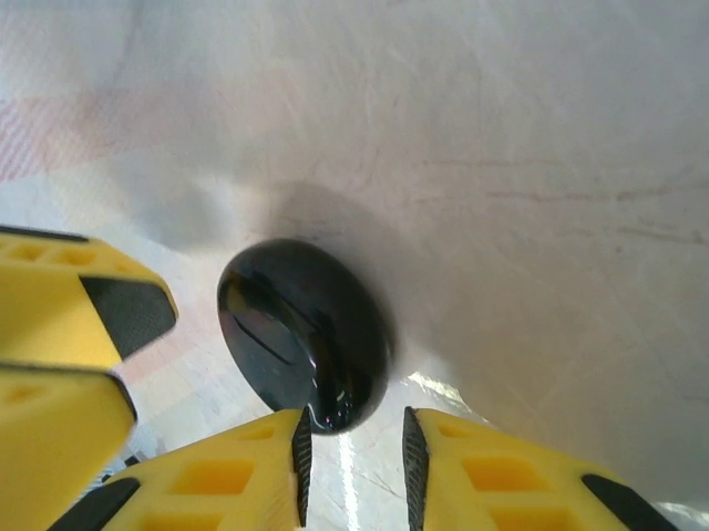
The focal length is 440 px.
Q1. So how far away from us is the surface at column 324, row 472 in this picture in mm? Digits only.
A1. 154

Q2. Let me know the depth of the surface at column 48, row 268. (in mm) Digits only.
A2. 115

Q3. What depth does the camera see the surface at column 335, row 329 at in mm? Digits only.
A3. 87

Q4. What is the distance between the camera and the surface at column 137, row 272 in mm? Digits only.
A4. 121

